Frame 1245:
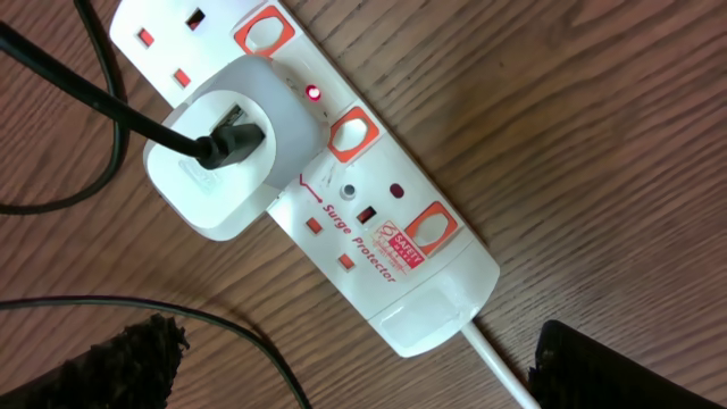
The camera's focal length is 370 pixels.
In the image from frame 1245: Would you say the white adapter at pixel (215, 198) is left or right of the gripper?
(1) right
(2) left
(2) left

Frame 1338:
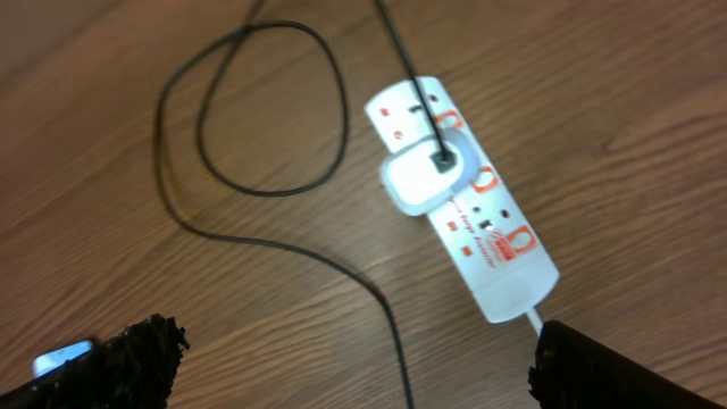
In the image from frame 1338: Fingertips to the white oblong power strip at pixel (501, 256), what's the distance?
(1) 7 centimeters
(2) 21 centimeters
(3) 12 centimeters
(2) 21 centimeters

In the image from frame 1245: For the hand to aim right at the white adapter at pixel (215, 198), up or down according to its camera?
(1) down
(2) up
(2) up

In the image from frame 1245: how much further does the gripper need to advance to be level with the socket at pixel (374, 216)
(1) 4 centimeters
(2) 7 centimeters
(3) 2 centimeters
(2) 7 centimeters

